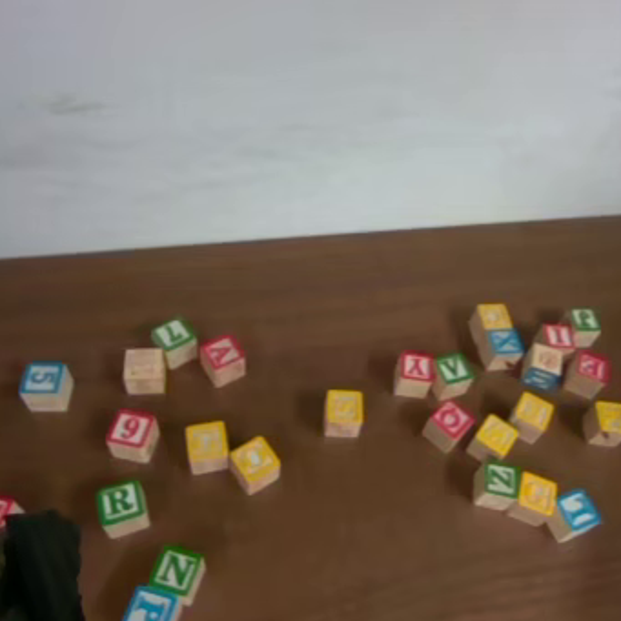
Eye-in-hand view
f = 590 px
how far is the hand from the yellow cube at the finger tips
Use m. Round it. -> 0.41 meters
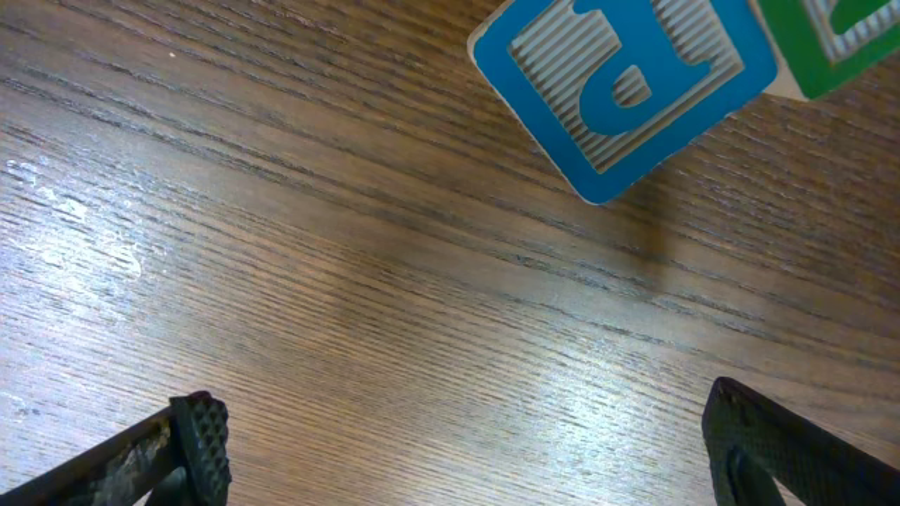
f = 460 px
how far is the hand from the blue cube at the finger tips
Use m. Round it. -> 0.07 meters
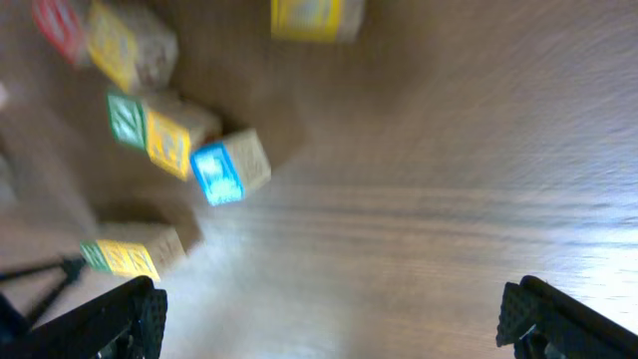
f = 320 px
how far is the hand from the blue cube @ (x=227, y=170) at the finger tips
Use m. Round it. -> 0.10 meters
